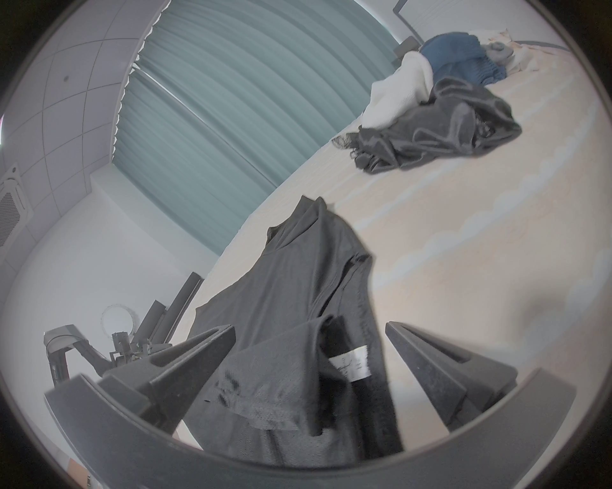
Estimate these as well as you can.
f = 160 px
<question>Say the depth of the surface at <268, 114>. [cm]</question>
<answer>Roughly 118.2 cm</answer>
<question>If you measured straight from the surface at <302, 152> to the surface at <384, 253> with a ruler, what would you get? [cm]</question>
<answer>Roughly 150.5 cm</answer>
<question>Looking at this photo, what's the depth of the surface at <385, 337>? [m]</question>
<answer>Roughly 0.086 m</answer>
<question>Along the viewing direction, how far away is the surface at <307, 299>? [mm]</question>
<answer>Roughly 156 mm</answer>
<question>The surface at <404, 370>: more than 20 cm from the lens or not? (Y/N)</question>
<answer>N</answer>
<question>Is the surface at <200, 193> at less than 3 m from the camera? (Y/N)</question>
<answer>Y</answer>
